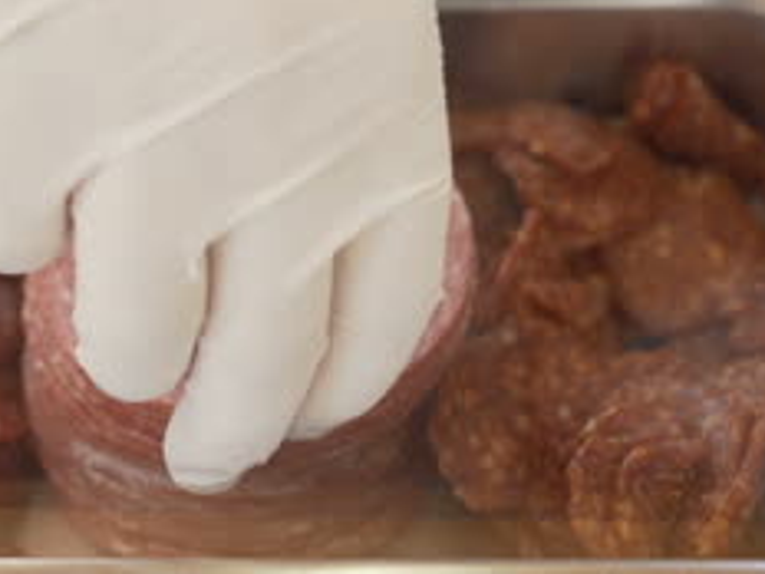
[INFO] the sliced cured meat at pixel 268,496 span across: 0.081 m
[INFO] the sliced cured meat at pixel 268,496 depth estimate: 0.458 m
